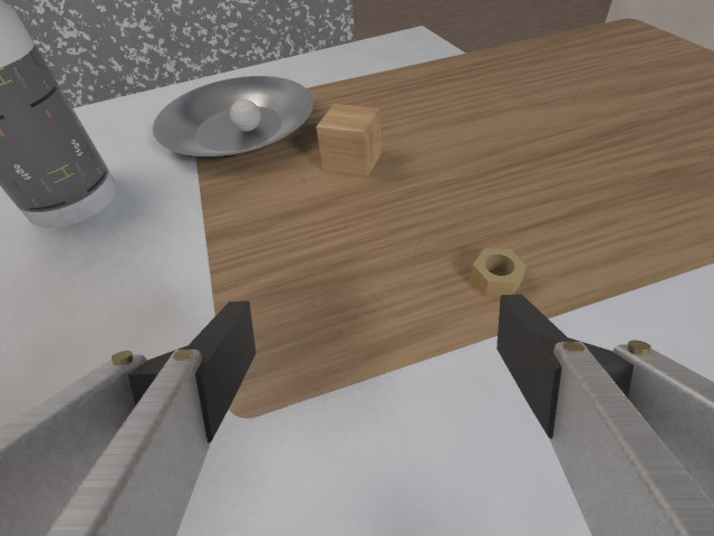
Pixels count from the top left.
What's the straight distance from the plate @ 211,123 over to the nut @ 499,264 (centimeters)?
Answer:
29.4 cm
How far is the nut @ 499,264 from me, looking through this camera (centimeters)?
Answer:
25.6 cm
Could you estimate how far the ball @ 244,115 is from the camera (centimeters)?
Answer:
36.7 cm
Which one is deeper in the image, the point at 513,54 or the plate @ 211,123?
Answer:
the point at 513,54
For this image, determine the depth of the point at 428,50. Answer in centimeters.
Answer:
48.7 cm
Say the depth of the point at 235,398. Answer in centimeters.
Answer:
21.7 cm
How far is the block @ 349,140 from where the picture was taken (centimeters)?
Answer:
31.1 cm
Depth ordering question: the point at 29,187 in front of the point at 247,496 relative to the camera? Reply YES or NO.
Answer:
NO
